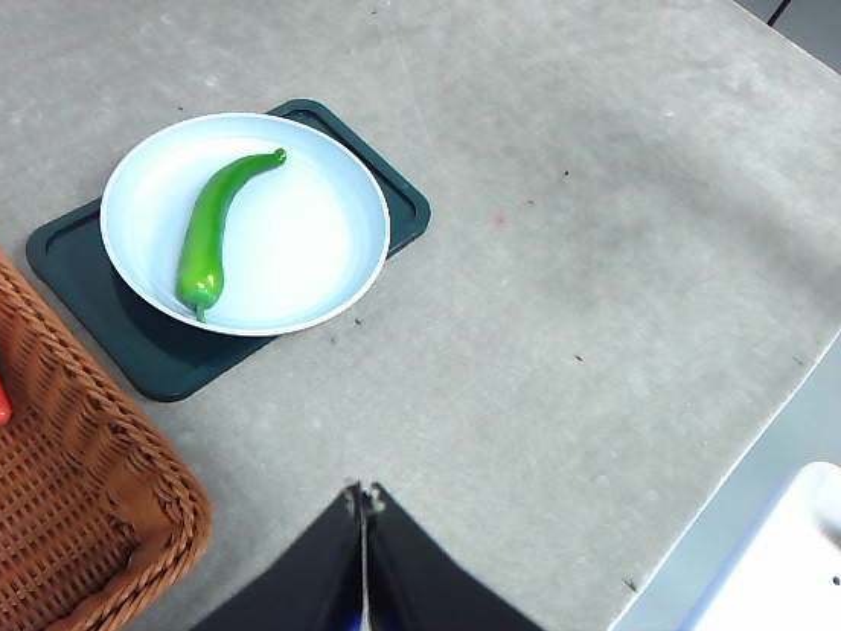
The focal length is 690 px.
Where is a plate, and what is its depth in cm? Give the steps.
Location: (308, 224)
Edge pixels: (101, 224), (389, 224)
Span in pixels = 389 - 101 = 288 px
Actual span ≈ 20.1 cm
Distance from the camera = focal length · actual span / span in pixels = 690 · 20.1 / 288 = 48.2 cm
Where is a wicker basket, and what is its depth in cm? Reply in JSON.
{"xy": [46, 525], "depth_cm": 38.3}
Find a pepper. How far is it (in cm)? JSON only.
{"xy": [198, 288], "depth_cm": 45.0}
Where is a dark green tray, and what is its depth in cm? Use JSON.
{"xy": [168, 357], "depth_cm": 45.3}
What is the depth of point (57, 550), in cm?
37.9
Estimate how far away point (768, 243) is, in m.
0.601
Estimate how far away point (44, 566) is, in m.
0.373
